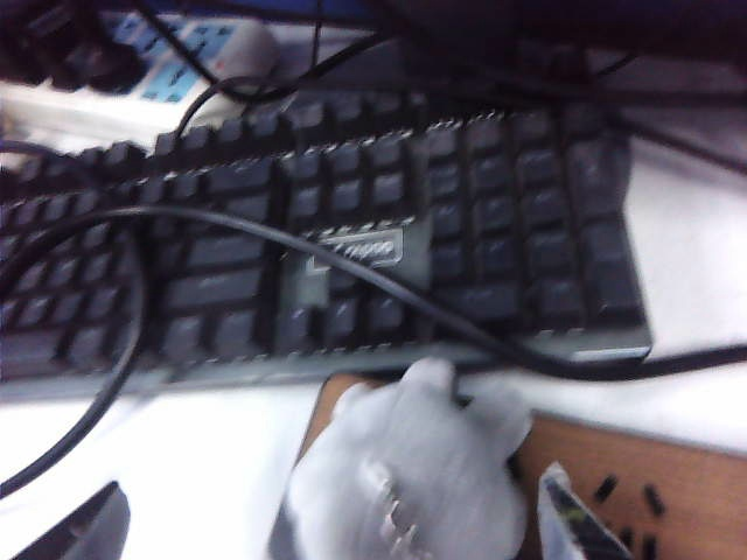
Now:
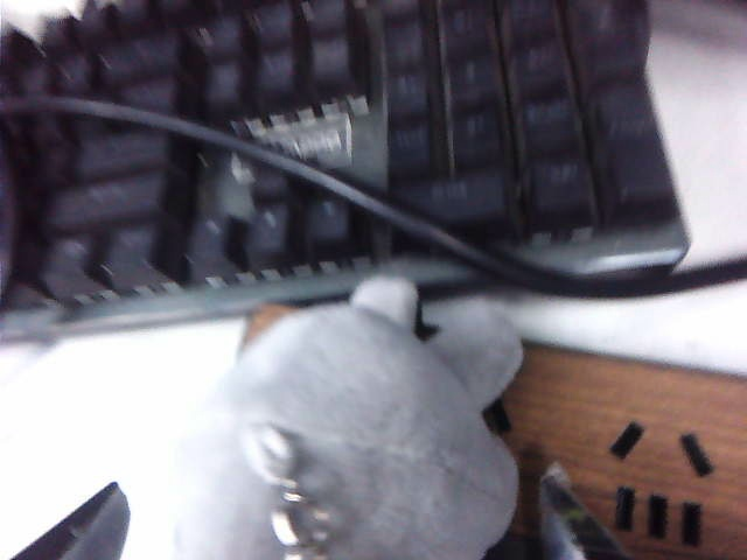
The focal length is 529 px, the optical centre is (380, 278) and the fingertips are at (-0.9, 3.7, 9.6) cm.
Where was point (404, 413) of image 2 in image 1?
[457, 458]
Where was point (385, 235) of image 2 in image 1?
[428, 326]
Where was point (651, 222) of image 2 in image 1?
[626, 325]
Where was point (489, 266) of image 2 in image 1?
[507, 354]
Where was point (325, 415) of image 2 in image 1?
[409, 456]
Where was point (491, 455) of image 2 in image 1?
[510, 492]
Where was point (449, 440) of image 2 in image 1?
[485, 477]
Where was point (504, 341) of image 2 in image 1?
[519, 411]
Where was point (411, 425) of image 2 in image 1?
[461, 466]
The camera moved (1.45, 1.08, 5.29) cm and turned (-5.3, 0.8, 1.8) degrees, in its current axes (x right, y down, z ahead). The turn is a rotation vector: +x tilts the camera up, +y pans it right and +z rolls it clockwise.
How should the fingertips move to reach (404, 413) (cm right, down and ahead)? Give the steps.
Same point in image 1: (457, 458)
Lens distortion: small
Corrected for the turn = (457, 458) rotated by (5.3, -0.8, -1.8) degrees = (452, 402)
Parallax in x = 452 - 404 = 48 px
Pixels from centre = 452 - 380 = 72 px
Depth = (focal length × move right - pixels from centre × move ahead) / parallax = (529 × 1.45 - 72 × 5.29) / 48 = (767.05 - 380.88) / 48 = 386.17 / 48 = 8.0 cm
Right of the camera = (x - centre x) × depth / focal length = (404 - 380) × 8.0 / 529 = 0.4 cm
Down from the camera = (y - centre y) × depth / focal length = (413 - 278) × 8.0 / 529 = 2.0 cm
Offset = (right, down, depth) - fingertips = (0.4, 2.0, 8.0) - (-0.9, 3.7, 9.6) = (1.3, -1.7, -1.6) cm
Between the fingers? no
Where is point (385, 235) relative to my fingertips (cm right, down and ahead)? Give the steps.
Same point in image 1: (428, 326)
Lens distortion: small
Corrected for the turn = (428, 326) rotated by (5.3, -0.8, -1.8) degrees = (421, 276)
Parallax in y = 276 - 235 = 41 px
Pixels from centre = 276 - 278 = -2 px
Depth = (focal length × move down - pixels from centre × move ahead) / parallax = (529 × 1.08 - (-2) × 5.29) / 41 = (571.32 - (-10.58)) / 41 = 581.9 / 41 = 14.2 cm
Right of the camera = (x - centre x) × depth / focal length = (385 - 380) × 14.2 / 529 = 0.1 cm
Down from the camera = (y - centre y) × depth / focal length = (235 - 278) × 14.2 / 529 = -1.2 cm
Offset = (right, down, depth) - fingertips = (0.1, -1.2, 14.2) - (-0.9, 3.7, 9.6) = (1.0, -4.9, 4.6) cm
Between the fingers? no
